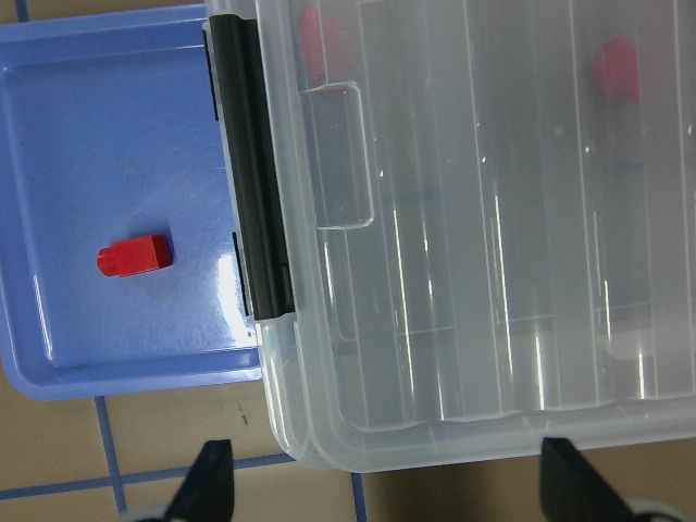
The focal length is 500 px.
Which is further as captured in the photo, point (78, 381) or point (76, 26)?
point (78, 381)

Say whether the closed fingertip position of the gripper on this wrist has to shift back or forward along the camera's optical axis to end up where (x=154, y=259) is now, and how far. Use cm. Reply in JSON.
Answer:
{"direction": "forward", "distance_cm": 29.0}

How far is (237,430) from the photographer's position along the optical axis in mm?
500

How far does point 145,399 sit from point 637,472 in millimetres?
498

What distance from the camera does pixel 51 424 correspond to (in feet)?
1.631

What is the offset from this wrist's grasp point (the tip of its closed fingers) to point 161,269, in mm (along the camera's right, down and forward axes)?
(-186, -50, 298)

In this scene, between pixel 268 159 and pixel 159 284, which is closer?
pixel 268 159

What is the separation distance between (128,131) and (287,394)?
0.991 feet

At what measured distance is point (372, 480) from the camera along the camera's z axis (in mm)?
506

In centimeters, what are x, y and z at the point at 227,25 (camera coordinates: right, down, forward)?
(-7.1, -13.4, 28.7)

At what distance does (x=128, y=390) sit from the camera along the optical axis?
472 mm

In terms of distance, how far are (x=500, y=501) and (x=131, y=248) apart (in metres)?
0.436

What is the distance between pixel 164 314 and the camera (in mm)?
485

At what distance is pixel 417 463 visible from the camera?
31.8 centimetres

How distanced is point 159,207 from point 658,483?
1.852 feet

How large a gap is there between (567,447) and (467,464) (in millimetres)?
404

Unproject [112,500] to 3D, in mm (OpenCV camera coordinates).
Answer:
(-243, 244, 507)

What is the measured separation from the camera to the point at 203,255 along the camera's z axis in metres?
0.479

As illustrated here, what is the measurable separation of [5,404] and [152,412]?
14.6cm

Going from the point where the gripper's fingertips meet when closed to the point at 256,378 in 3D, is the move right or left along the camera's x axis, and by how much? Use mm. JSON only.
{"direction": "left", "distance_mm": 102}

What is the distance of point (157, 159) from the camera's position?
46.8cm

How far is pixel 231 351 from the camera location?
491 millimetres

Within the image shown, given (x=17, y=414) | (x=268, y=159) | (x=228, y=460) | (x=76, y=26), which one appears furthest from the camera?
(x=17, y=414)

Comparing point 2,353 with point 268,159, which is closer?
point 268,159

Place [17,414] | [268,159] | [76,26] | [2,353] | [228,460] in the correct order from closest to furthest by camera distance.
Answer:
[228,460] < [268,159] < [76,26] < [2,353] < [17,414]

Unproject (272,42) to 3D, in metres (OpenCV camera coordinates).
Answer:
(-0.046, -0.124, 0.286)

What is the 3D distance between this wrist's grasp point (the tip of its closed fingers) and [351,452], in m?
0.172
